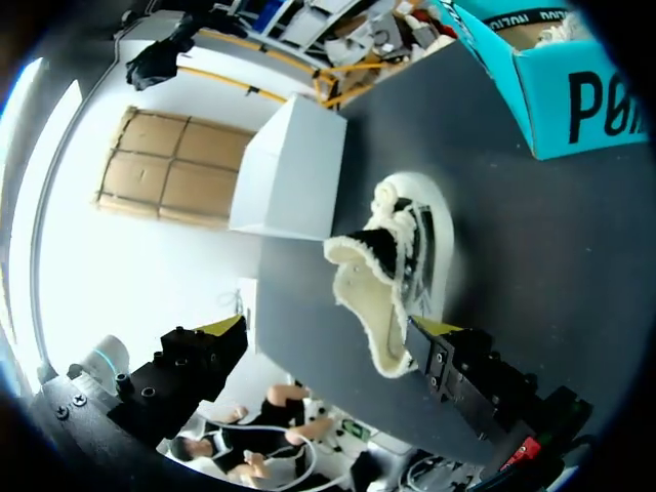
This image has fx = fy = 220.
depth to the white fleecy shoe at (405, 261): 8 inches.
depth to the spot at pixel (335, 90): 73 inches.
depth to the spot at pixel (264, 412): 43 inches.
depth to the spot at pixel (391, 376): 9 inches.
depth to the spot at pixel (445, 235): 9 inches.
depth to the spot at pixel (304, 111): 15 inches.
